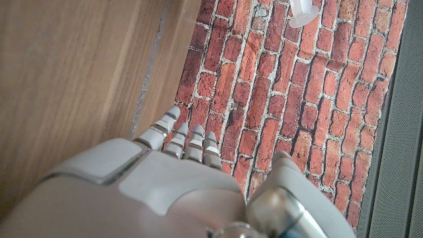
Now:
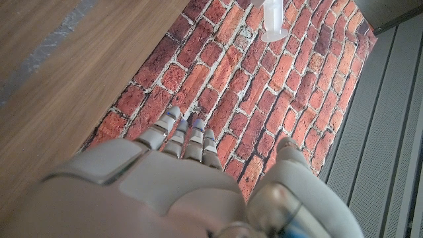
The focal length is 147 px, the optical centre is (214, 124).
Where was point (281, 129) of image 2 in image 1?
[323, 96]
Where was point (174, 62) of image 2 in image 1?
[202, 71]
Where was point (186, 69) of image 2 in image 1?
[214, 73]
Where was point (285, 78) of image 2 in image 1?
[314, 41]
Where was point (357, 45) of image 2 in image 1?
out of view
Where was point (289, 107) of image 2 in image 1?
[326, 70]
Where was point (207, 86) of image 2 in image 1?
[238, 81]
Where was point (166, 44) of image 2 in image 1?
[192, 58]
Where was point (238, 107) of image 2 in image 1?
[273, 90]
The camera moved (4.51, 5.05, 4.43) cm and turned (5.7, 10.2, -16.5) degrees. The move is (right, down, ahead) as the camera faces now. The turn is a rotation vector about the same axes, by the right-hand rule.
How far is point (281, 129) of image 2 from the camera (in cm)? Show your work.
In image 1: (323, 96)
Lens distortion: small
With the camera's turn undone = (323, 96) rotated by (-5.7, -10.2, 16.5) degrees = (288, 138)
Shift in y = 138 - 129 = 9 px, too small to triangulate
Depth by eye ≈ 60.9 cm
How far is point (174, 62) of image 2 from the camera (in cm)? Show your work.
In image 1: (202, 71)
Lens distortion: small, but non-square pixels can throw off triangulation
Depth by eye ≈ 50.6 cm
